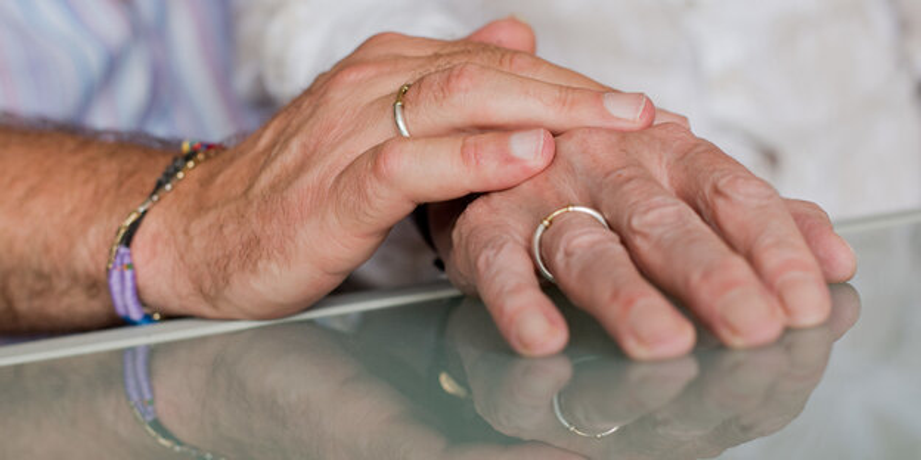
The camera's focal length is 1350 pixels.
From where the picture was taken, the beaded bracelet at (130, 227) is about eighteen inches away.
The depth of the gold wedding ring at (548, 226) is fifteen inches.
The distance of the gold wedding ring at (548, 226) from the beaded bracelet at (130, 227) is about six inches.
